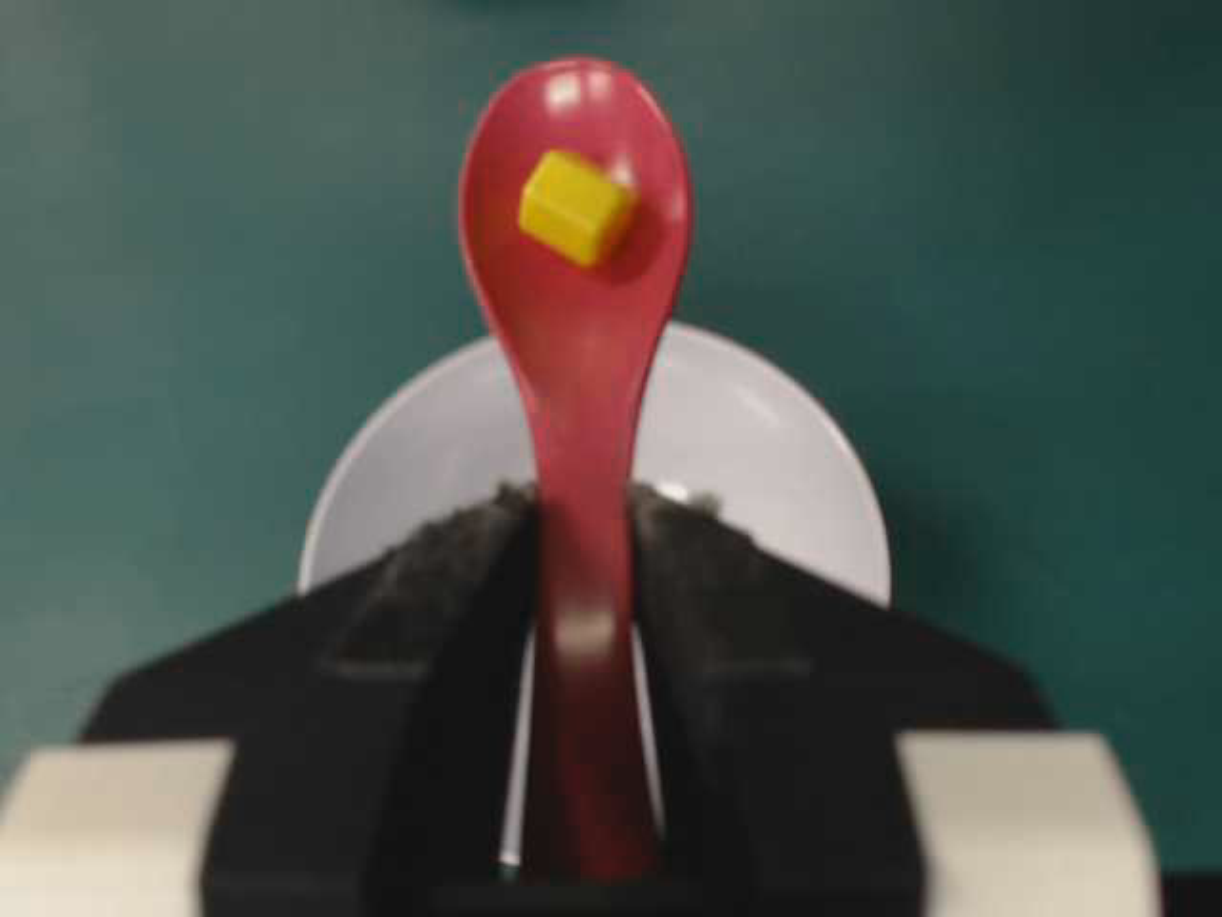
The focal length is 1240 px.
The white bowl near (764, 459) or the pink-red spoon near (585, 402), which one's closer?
The pink-red spoon is nearer the lens.

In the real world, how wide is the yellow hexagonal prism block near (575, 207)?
The yellow hexagonal prism block near (575, 207): about 1.5 cm.

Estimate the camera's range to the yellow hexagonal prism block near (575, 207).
The camera is 16.7 cm from the yellow hexagonal prism block near (575, 207).

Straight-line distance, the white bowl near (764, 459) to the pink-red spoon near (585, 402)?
Looks like 19.9 cm.

